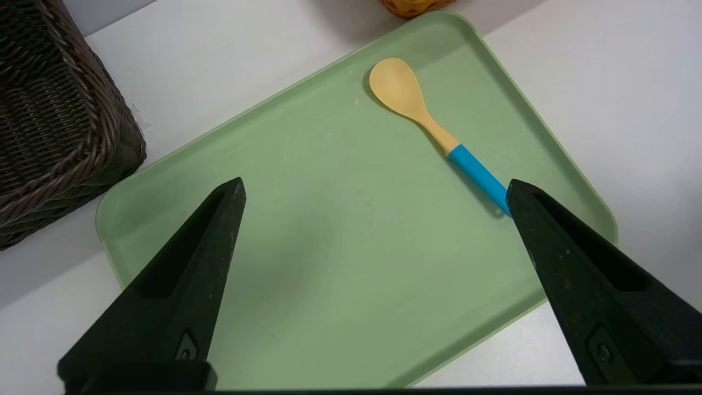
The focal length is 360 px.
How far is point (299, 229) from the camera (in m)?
0.306
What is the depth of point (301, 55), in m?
0.343
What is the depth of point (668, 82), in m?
0.320
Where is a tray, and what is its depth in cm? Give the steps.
Pixel: (381, 273)
Opposite edges: (277, 93), (434, 368)
Span in the image = √((434 - 277)² + (368 - 93)²) = 317 px
Real span ≈ 27.1 cm
Distance = focal length × real span / span in the image = 360 × 27.1 / 317 = 30.8 cm
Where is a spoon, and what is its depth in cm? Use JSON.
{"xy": [393, 83], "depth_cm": 32.1}
